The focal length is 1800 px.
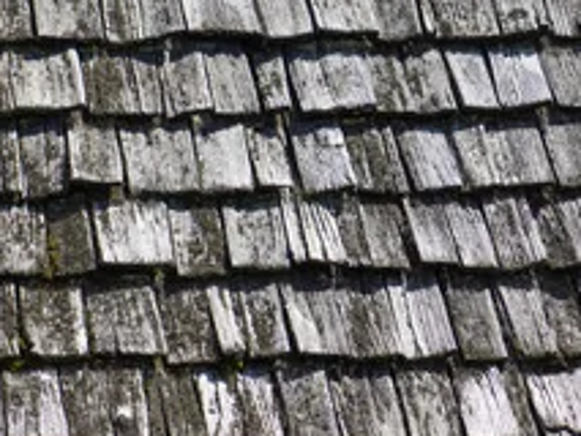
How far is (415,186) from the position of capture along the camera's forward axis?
4104 mm

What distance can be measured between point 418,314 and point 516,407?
0.32 metres

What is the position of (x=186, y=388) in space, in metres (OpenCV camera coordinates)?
(-0.21, 0.35, 3.71)

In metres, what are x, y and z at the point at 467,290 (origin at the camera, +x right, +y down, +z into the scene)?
(0.39, 0.16, 3.92)

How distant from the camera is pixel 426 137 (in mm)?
4227

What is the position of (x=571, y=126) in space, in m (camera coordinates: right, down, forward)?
(0.67, -0.22, 4.27)

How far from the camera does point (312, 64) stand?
14.4 ft

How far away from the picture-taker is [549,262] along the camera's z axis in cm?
396

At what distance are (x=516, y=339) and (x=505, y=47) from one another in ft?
3.02

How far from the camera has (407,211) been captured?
4059 millimetres

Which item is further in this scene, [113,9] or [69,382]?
[113,9]

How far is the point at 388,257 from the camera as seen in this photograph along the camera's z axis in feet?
13.0

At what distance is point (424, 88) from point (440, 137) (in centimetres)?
16

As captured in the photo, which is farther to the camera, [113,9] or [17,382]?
[113,9]

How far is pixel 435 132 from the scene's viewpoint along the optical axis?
4244 mm

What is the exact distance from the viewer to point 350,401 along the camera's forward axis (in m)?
3.70

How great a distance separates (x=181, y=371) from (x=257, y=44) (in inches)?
39.9

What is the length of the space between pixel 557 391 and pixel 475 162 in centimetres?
67

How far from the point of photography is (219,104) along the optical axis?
4.26 metres

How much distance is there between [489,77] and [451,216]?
0.46 metres
